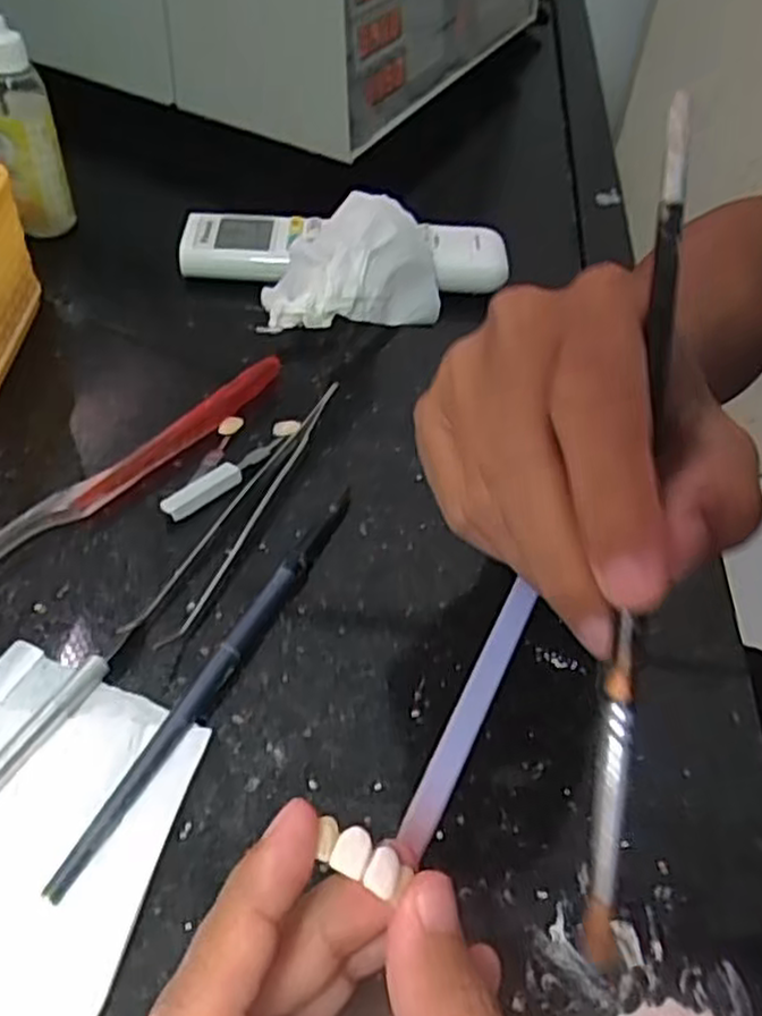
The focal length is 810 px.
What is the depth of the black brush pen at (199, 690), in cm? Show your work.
Edges: (348, 502), (51, 899)
Real span across the line of sight ~ 16.0 cm
Span in pixels = sqrt((348 - 51)**2 + (899 - 502)**2) = 496 px
Depth = focal length * real span / span in pixels = 810 * 16.0 / 496 = 26.1 cm
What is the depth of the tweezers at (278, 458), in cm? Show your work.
Edges: (336, 392), (117, 650)
Real span across the line of sight ~ 12.9 cm
Span in pixels = sqrt((336 - 117)**2 + (650 - 392)**2) = 338 px
Depth = focal length * real span / span in pixels = 810 * 12.9 / 338 = 30.9 cm
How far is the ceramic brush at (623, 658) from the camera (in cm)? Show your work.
Edges: (677, 92), (595, 967)
Real span across the line of sight ~ 18.9 cm
Span in pixels = sqrt((677 - 595)**2 + (967 - 92)**2) = 879 px
Depth = focal length * real span / span in pixels = 810 * 18.9 / 879 = 17.4 cm
